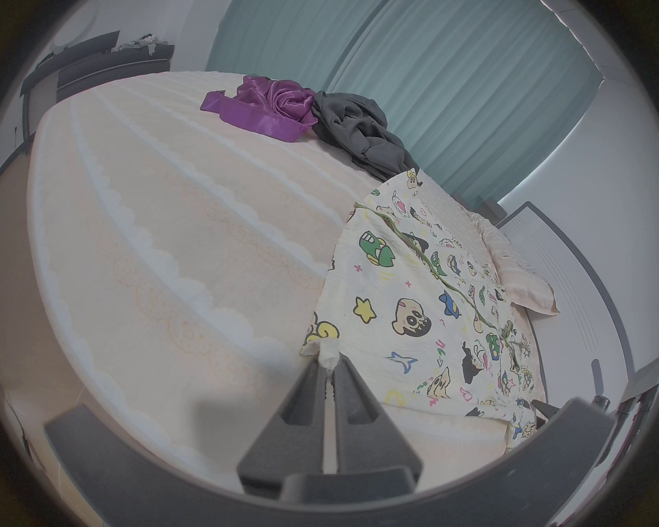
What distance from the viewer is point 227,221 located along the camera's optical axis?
0.126m

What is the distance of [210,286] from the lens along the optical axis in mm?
95

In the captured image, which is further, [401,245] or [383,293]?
[401,245]

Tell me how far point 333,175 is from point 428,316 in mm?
234

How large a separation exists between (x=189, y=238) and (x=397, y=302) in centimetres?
17.2

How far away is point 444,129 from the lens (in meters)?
1.022

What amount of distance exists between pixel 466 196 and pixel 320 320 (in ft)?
6.278

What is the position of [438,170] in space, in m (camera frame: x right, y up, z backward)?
(0.935, 0.799, -1.268)

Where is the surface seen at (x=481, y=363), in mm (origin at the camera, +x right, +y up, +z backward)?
(197, -129, -166)

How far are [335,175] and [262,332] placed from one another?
248mm

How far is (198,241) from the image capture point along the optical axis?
0.106 meters

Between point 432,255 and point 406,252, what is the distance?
84mm

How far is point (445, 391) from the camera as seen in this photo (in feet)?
0.402

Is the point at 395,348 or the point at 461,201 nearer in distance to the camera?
the point at 395,348

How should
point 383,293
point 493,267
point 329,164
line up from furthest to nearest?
point 493,267, point 329,164, point 383,293

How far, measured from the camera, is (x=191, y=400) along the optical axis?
6.0cm

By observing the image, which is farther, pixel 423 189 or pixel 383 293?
pixel 423 189

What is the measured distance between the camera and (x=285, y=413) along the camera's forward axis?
5.0 centimetres

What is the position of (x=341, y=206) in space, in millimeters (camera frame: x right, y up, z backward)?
(15, 72, -217)

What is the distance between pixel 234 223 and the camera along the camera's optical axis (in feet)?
0.420

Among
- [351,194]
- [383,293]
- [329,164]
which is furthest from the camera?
[329,164]

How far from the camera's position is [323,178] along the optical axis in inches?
9.43

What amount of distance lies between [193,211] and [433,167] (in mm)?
1705
